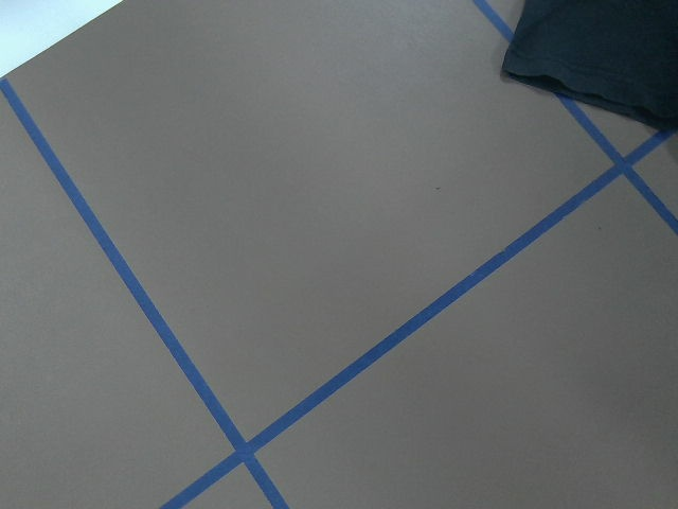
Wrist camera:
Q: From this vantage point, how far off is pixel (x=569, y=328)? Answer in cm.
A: Depth: 40.8 centimetres.
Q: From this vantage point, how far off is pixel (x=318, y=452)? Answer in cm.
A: Depth: 39.3 centimetres.
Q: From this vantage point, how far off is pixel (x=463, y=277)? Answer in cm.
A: Depth: 41.6 centimetres.
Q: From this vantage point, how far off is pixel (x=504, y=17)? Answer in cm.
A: Depth: 45.7 centimetres.
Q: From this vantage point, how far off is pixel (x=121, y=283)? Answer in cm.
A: Depth: 41.6 centimetres.
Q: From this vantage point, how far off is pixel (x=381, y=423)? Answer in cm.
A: Depth: 39.6 centimetres.
